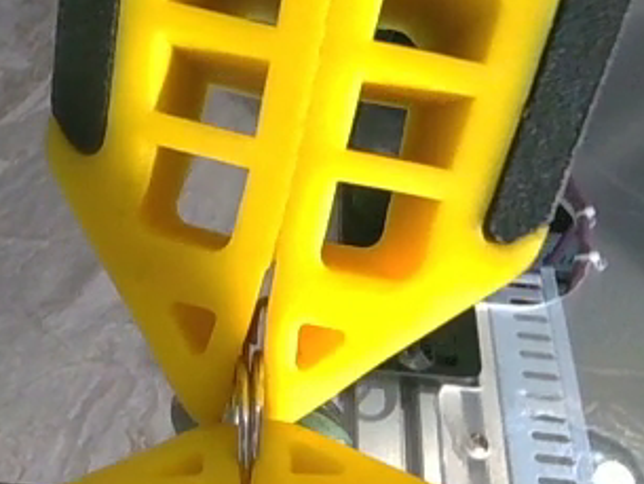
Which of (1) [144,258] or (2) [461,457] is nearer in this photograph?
(1) [144,258]

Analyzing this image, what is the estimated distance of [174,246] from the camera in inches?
3.35

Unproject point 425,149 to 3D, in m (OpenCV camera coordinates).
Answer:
(0.011, -0.010, 0.089)

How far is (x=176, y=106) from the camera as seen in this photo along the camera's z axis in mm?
85

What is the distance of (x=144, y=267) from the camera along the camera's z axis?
3.40 inches

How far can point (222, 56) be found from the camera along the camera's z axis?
0.259ft

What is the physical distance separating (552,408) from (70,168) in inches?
14.91

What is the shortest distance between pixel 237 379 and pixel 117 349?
33.6cm

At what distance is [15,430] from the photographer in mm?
380

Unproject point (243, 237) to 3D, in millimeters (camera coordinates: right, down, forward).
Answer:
(-8, 0, 84)

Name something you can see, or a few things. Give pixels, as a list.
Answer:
- thin grey keyring [250,385]

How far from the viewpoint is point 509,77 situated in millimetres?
77

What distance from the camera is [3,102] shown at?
506 mm

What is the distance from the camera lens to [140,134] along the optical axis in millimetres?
81

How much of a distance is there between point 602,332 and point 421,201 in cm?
39.6

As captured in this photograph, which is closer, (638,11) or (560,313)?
(560,313)

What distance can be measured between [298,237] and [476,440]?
0.346 meters

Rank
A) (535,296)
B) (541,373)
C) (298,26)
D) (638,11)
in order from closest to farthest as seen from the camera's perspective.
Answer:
(298,26)
(541,373)
(535,296)
(638,11)
